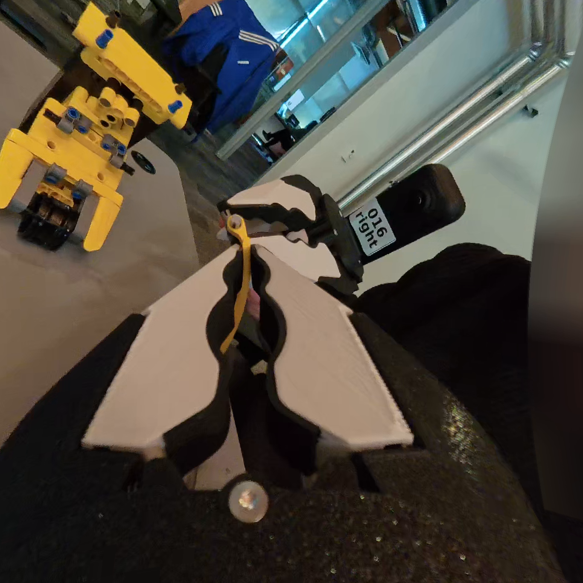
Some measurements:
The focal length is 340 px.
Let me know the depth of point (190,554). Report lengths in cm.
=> 4.6
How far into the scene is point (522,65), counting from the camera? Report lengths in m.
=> 2.598
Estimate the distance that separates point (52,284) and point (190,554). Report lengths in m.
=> 0.195
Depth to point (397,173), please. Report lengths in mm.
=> 2964
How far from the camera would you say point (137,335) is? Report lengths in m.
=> 0.084
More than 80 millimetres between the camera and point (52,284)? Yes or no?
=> Yes
